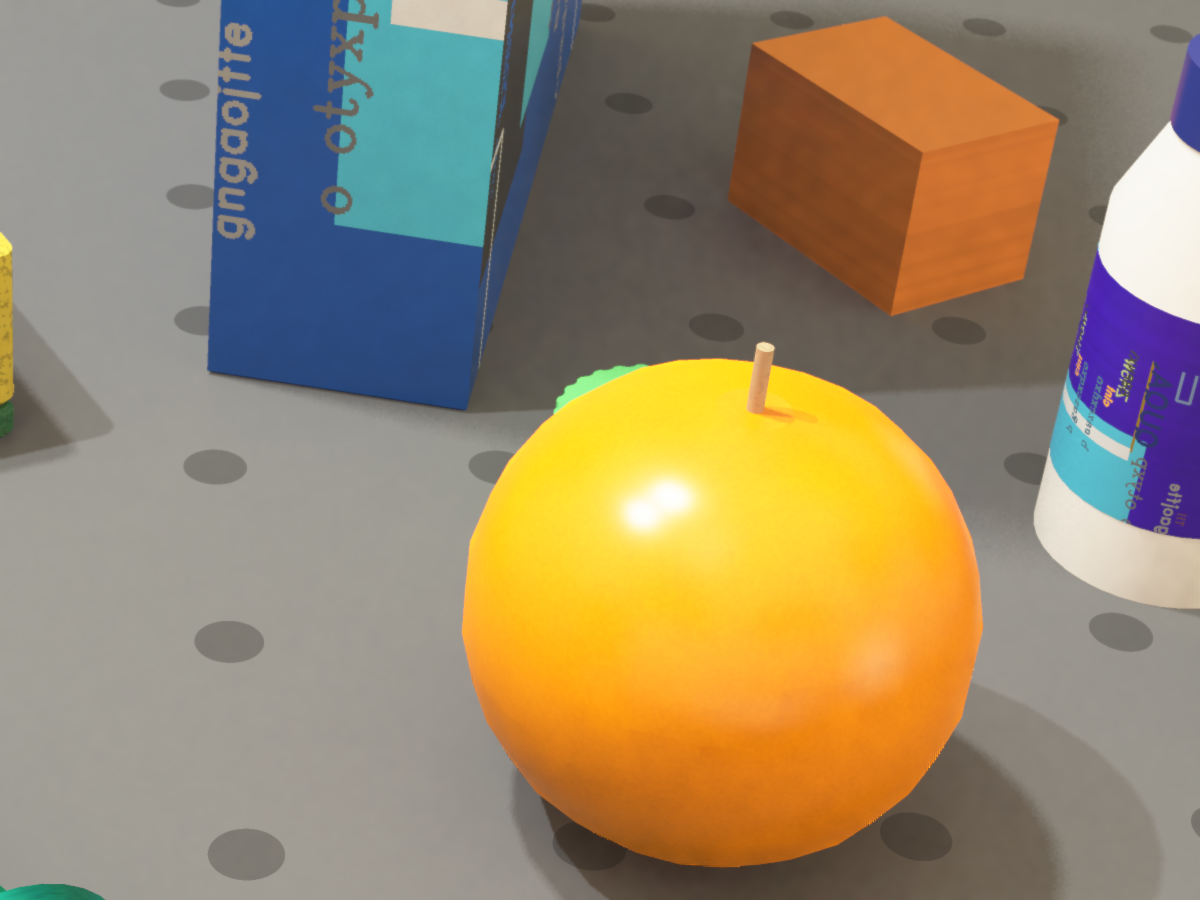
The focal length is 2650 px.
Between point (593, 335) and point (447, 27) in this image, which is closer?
point (447, 27)

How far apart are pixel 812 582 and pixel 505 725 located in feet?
0.169

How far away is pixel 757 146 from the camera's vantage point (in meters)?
0.570

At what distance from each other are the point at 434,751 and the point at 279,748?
24 millimetres

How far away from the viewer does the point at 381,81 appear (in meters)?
0.463

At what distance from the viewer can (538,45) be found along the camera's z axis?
53.5 centimetres

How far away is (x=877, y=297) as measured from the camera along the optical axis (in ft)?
1.801

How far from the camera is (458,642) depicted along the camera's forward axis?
0.437 m

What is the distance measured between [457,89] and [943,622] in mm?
146

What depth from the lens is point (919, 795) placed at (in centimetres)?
41.7

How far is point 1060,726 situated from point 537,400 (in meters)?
0.124

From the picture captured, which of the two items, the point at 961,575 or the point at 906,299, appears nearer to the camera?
the point at 961,575

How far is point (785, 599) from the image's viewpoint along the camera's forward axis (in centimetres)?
35.5

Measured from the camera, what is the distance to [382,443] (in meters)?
0.485

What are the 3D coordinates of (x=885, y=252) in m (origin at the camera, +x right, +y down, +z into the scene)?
(0.059, -0.041, 0.543)

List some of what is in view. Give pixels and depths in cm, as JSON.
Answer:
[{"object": "block", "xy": [890, 162], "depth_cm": 53.5}]

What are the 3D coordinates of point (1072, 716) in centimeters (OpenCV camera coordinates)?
(7.8, 4.4, 43.9)

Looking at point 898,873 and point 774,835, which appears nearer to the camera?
point 774,835
